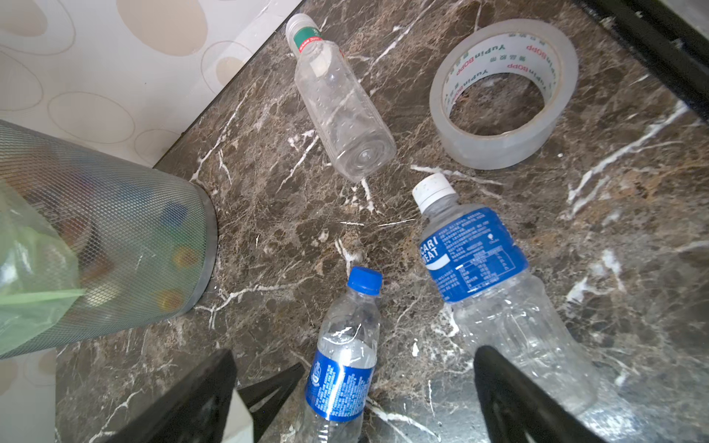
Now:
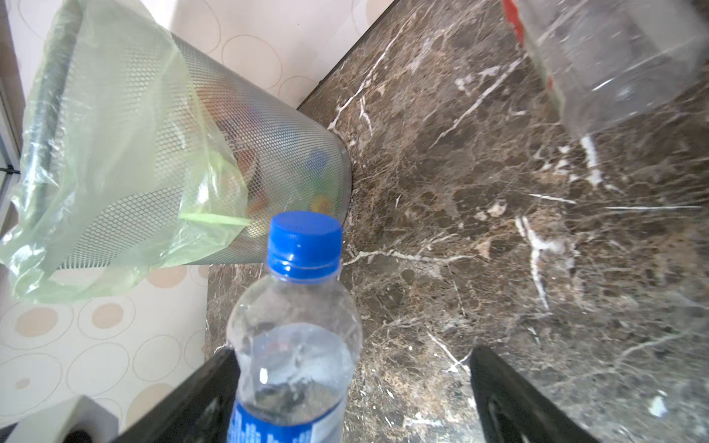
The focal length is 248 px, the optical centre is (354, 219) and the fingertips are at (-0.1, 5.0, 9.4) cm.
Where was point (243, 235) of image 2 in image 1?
[80, 306]
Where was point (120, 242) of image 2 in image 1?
out of view
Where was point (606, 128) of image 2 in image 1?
[371, 174]
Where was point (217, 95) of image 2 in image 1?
[25, 168]
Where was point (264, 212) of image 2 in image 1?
[104, 277]
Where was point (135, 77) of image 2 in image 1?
out of view
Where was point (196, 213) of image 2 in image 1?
[2, 296]
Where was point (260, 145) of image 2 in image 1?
[95, 209]
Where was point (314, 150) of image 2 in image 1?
[168, 205]
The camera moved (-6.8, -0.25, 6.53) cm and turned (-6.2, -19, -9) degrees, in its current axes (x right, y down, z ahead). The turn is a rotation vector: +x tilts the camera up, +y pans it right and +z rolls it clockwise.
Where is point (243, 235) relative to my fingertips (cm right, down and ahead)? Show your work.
Same point in image 1: (80, 306)
Lens distortion: small
Without the rotation = (80, 306) rotated by (6.2, 19, 9) degrees = (215, 233)
Parallax in x = 215 − 243 = -28 px
Pixels from centre = 215 − 354 = -139 px
Depth = (focal length × move right − pixels from centre × move ahead) ÷ parallax = (248 × (-6.8) − (-139) × 6.53) ÷ (-28) = (-1686.4 − (-907.67)) ÷ (-28) = -778.73 ÷ (-28) = 27.8 cm
Right of the camera = (x − centre x) × depth ÷ focal length = (243 − 354) × 27.8 ÷ 248 = -12.4 cm
Down from the camera = (y − centre y) × depth ÷ focal length = (235 − 219) × 27.8 ÷ 248 = 1.8 cm
Offset = (right, down, depth) − fingertips = (-12.4, 1.8, 27.8) − (-0.1, 5.0, 9.4) = (-12.3, -3.2, 18.4) cm
Would the fingertips close on that exact spot? no
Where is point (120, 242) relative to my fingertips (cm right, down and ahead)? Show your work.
Same point in image 1: out of view, so can't triangulate
Depth by eye ≈ 18.7 cm
Right of the camera = (x − centre x) × depth ÷ focal length = (120 − 354) × 18.7 ÷ 248 = -17.6 cm
Down from the camera = (y − centre y) × depth ÷ focal length = (242 − 219) × 18.7 ÷ 248 = 1.7 cm
Offset = (right, down, depth) − fingertips = (-17.6, 1.7, 18.7) − (-0.1, 5.0, 9.4) = (-17.5, -3.3, 9.3) cm
Would the fingertips close on that exact spot? no
